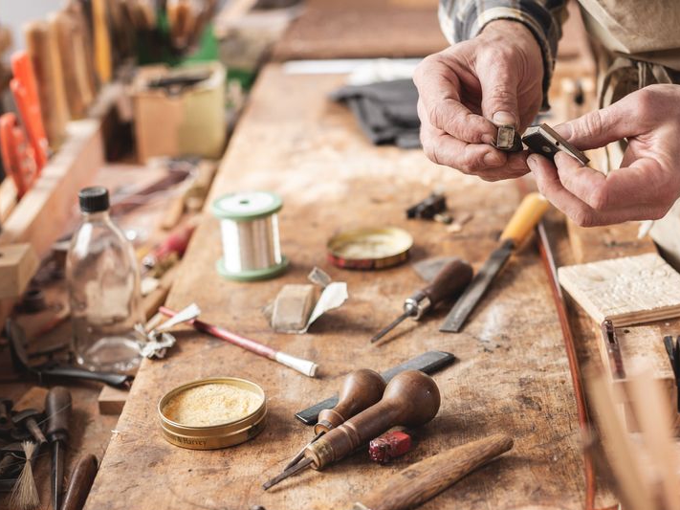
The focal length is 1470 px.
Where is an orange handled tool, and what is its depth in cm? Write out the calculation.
Pixel: (29, 105)
Edges: (18, 51), (42, 167)
Size in pixels = √((42 − 18)² + (167 − 51)²) = 118 px
Real size ≈ 12.4 cm
Distance = focal length × real size / size in pixels = 1470 × 12.4 / 118 = 154.5 cm
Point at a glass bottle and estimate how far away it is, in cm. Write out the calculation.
Pixel: (102, 291)
Edges: (93, 188), (111, 370)
Size in pixels = √((111 − 93)² + (370 − 188)²) = 183 px
Real size ≈ 15.3 cm
Distance = focal length × real size / size in pixels = 1470 × 15.3 / 183 = 122.9 cm
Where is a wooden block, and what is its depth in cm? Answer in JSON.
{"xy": [631, 290], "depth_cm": 111.2}
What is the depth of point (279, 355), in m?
1.085
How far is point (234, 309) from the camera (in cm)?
117.4
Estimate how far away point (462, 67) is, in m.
1.174
